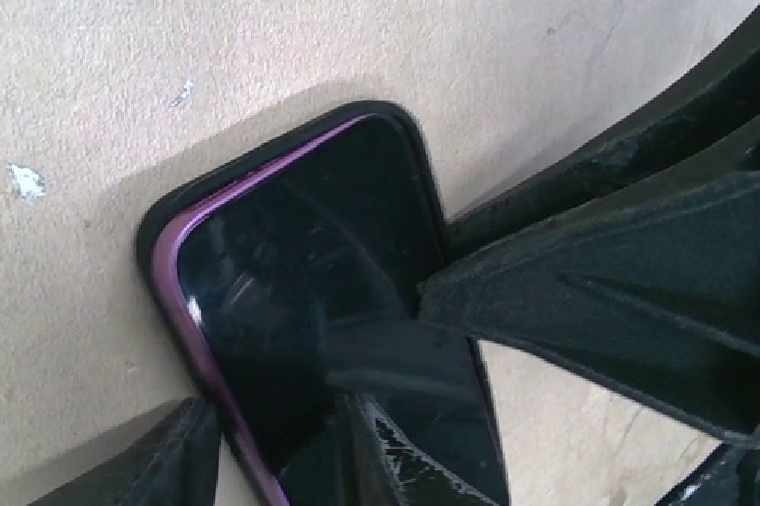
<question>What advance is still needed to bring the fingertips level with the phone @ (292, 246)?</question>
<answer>2.6 centimetres.</answer>
